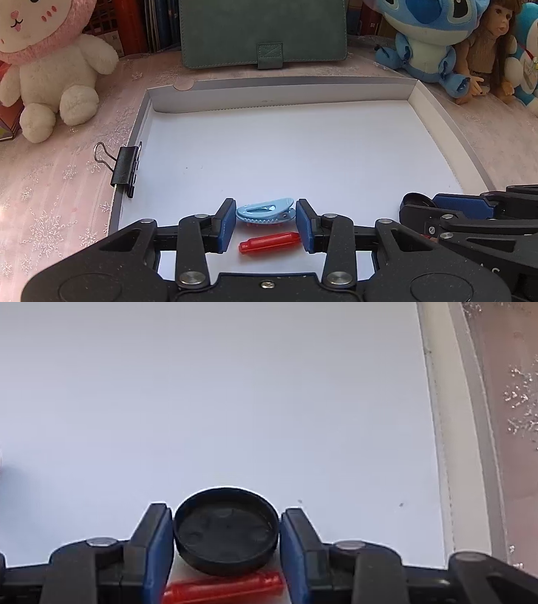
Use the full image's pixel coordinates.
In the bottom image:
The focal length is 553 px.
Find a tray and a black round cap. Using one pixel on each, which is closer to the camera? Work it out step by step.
Tray: at (156, 358), depth ≈ 23.5 cm
Black round cap: at (227, 532), depth ≈ 17.1 cm
Comparison: 17.1 < 23.5
Answer: black round cap
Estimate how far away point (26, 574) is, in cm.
8.7
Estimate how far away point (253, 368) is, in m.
0.227
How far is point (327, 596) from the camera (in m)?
0.096
